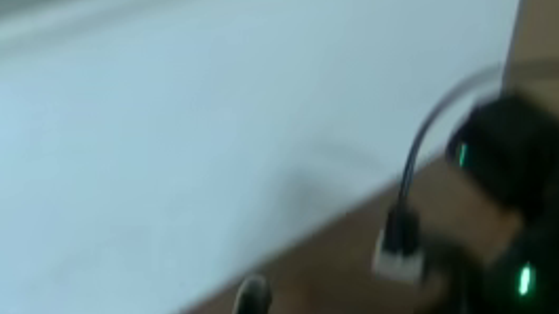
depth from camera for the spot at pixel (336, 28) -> The spot at pixel (336, 28) sits about 70.4 centimeters away.
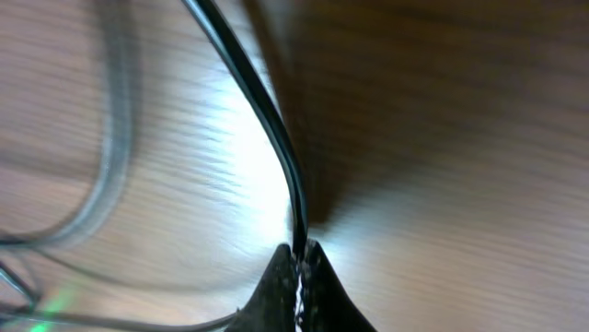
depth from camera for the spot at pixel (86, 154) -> The spot at pixel (86, 154) sits about 9.8 centimeters away.
